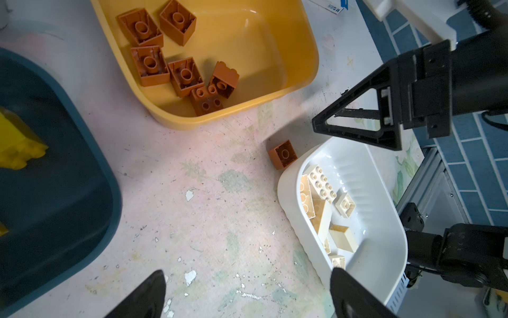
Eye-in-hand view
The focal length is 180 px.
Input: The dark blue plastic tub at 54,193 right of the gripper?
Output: no
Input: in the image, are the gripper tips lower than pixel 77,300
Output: no
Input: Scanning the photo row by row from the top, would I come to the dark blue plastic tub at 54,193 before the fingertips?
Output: yes
